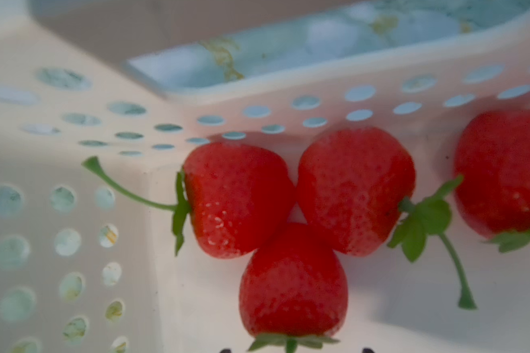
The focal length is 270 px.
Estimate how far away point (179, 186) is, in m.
0.104
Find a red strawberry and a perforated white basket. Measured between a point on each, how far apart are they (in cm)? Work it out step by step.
Red strawberry: pixel (336, 177), depth ≈ 9.8 cm
Perforated white basket: pixel (58, 332), depth ≈ 10.4 cm
Offset across the image ≈ 12.1 cm
Depth offset = 10.4 − 9.8 = 0.6 cm
Total distance = √(offset across the image² + depth offset²) = √(12.1² + 0.6²) = 12.1 cm
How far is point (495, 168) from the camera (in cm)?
8.8
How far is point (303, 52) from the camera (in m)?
0.113
